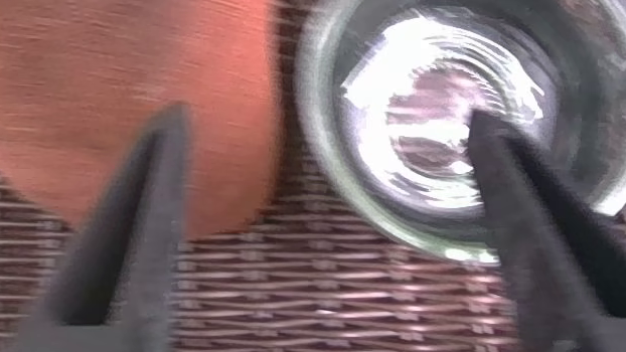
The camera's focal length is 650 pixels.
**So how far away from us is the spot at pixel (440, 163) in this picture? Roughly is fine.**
The spot at pixel (440, 163) sits about 18 cm away.

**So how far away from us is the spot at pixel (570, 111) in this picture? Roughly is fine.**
The spot at pixel (570, 111) sits about 17 cm away.

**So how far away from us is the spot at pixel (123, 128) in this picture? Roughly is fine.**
The spot at pixel (123, 128) sits about 13 cm away.

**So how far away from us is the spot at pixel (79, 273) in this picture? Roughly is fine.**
The spot at pixel (79, 273) sits about 9 cm away.

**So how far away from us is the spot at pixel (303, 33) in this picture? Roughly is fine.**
The spot at pixel (303, 33) sits about 21 cm away.

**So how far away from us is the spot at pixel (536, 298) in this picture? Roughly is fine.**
The spot at pixel (536, 298) sits about 10 cm away.

